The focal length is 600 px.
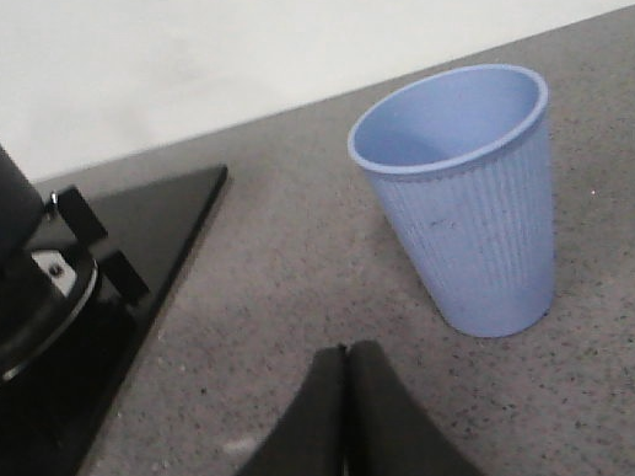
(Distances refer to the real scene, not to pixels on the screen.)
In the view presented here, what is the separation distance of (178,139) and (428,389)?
0.459m

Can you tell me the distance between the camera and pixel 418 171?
212 mm

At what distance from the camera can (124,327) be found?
38.7 cm

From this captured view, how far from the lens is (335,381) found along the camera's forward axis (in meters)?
0.096

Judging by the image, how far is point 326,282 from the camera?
358mm

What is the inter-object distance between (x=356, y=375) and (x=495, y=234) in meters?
0.148

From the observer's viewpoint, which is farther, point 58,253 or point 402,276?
point 58,253

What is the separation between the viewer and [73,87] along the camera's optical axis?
24.53 inches

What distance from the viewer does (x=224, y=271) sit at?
410mm

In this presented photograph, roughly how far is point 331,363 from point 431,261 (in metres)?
0.154

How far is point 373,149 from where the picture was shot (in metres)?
0.265

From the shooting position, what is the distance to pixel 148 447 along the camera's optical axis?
30.8cm

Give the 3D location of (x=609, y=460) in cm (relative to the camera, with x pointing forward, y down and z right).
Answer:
(21.4, 8.0, 10.5)

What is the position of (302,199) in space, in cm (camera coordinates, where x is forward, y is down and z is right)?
(44.9, -2.8, -1.1)

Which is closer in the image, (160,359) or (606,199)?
(606,199)

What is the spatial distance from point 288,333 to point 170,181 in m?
0.257

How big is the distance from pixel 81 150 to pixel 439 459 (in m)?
0.666

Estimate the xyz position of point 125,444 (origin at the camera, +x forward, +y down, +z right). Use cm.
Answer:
(31.5, 10.4, -9.7)

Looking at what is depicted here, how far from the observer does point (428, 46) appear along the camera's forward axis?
54.6 cm

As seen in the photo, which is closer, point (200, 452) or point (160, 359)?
point (200, 452)

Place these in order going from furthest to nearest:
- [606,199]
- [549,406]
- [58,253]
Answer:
[58,253]
[606,199]
[549,406]

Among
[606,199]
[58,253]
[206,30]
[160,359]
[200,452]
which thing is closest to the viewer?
[200,452]

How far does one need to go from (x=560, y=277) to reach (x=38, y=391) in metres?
0.301
